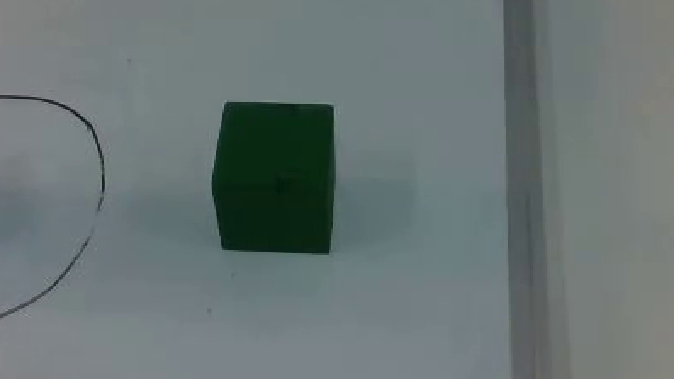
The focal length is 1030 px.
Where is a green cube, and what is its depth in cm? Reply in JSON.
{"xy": [275, 177], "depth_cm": 42.5}
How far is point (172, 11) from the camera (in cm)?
57.8
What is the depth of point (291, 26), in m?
0.565
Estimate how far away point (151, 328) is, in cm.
44.3
